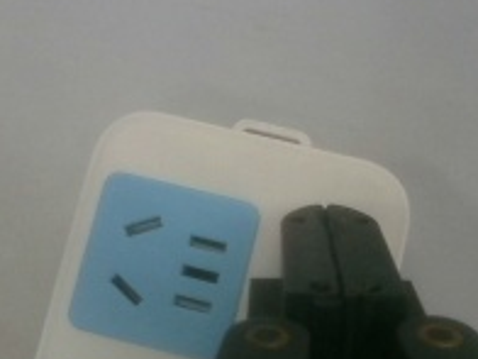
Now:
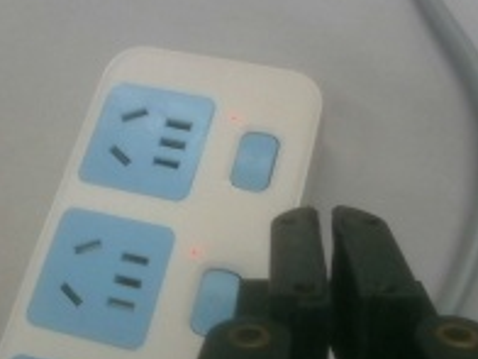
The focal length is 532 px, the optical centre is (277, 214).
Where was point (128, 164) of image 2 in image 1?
[137, 304]
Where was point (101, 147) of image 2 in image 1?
[97, 276]
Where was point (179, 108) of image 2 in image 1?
[206, 217]
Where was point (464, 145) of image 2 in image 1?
out of view
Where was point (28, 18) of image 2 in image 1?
out of view
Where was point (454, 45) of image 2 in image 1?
out of view
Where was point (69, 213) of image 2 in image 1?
out of view
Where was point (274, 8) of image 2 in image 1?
[322, 15]
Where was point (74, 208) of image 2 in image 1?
out of view
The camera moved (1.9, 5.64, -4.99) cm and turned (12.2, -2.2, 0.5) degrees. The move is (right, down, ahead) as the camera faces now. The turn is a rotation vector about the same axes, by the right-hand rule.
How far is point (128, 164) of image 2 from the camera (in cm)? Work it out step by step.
Match in image 1: (137, 304)
Lens distortion: small
With the camera's turn undone = (137, 304) rotated by (-12.2, 2.2, -0.5) degrees = (152, 427)
Parallax in y = 427 - 164 = 263 px
Pixels from centre = 427 - 214 = 213 px
Depth = (focal length * move down - pixels from centre * move ahead) / parallax = (532 * 5.64 - 213 * (-4.99)) / 263 = (3000.48 - (-1062.87)) / 263 = 4063.35 / 263 = 15.4 cm
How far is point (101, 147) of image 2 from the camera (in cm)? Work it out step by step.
Match in image 1: (97, 276)
Lens distortion: small
With the camera's turn undone = (97, 276) rotated by (-12.2, 2.2, -0.5) degrees = (112, 396)
Parallax in y = 396 - 147 = 249 px
Pixels from centre = 396 - 214 = 182 px
Depth = (focal length * move down - pixels from centre * move ahead) / parallax = (532 * 5.64 - 182 * (-4.99)) / 249 = (3000.48 - (-908.18)) / 249 = 3908.66 / 249 = 15.7 cm
